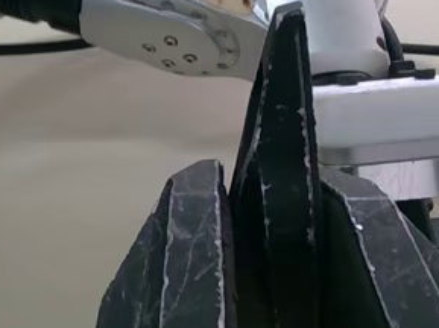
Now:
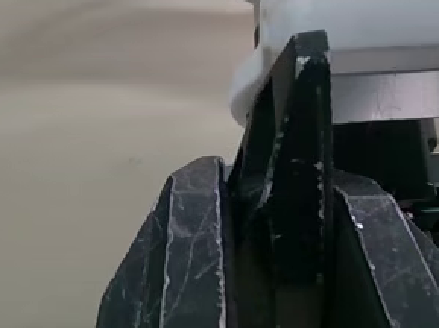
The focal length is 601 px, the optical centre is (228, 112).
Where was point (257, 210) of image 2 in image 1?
on the gripper
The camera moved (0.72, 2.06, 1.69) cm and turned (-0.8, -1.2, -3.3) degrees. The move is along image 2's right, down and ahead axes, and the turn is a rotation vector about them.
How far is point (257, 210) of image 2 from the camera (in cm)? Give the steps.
In image 1: it moves with the camera, so can't triangulate
Depth by eye ≈ 7.7 cm
